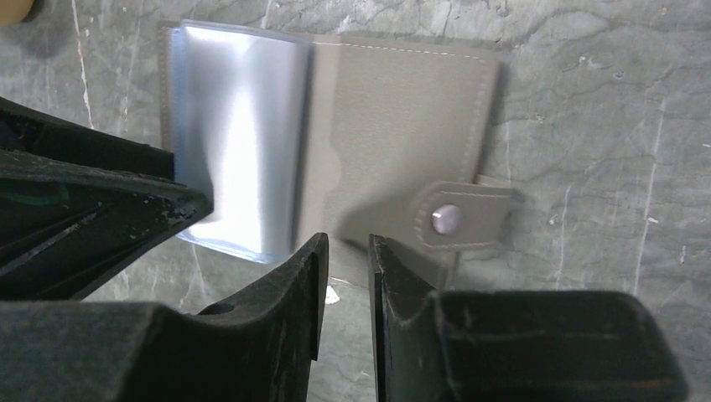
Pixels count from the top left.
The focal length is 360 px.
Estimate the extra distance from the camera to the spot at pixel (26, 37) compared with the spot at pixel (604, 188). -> 11.4 centimetres
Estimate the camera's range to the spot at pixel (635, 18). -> 10.6 centimetres
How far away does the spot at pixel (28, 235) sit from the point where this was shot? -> 11.9 centimetres
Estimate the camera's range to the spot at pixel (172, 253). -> 21.5 centimetres
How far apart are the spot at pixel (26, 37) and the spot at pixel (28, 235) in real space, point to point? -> 19.3 centimetres
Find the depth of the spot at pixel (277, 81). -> 14.7 centimetres
